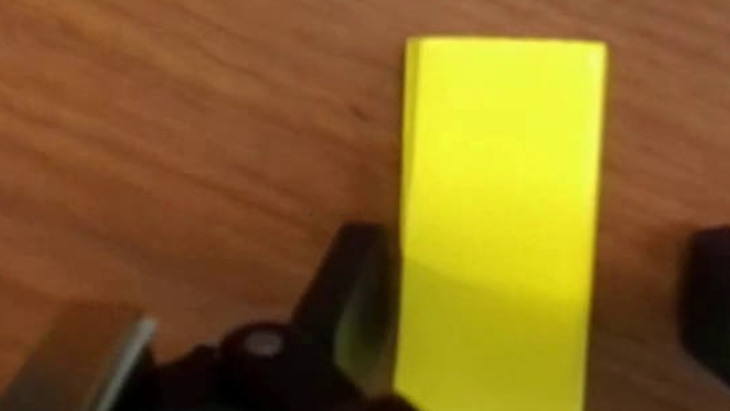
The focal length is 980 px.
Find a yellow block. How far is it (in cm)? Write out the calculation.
Location: (503, 94)
Edges: (401, 229), (594, 238)
Size in pixels = sqrt((594 - 401)^2 + (238 - 229)^2) = 193 px
Real size ≈ 2.9 cm
Distance = focal length * real size / size in pixels = 980 * 2.9 / 193 = 14.7 cm
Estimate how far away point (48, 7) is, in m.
0.161
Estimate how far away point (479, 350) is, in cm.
14.8
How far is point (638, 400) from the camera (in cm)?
16.2
